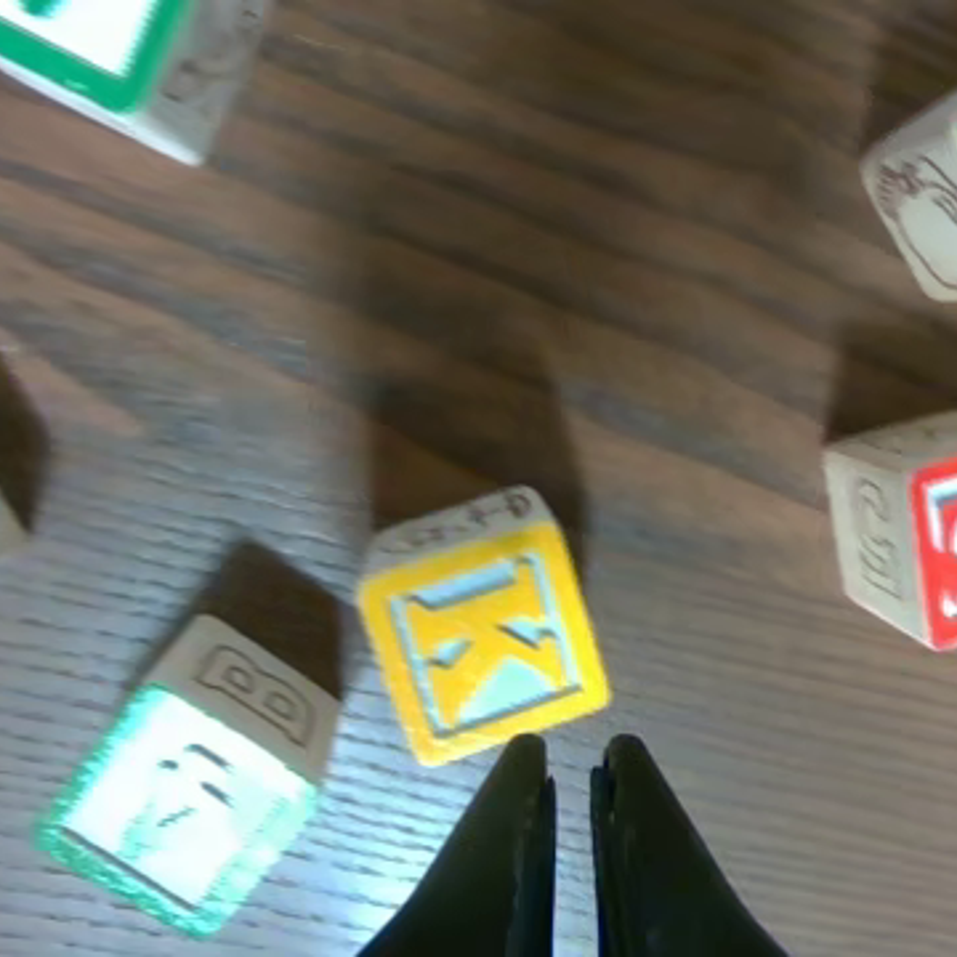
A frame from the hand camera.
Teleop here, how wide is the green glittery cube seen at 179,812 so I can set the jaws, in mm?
29
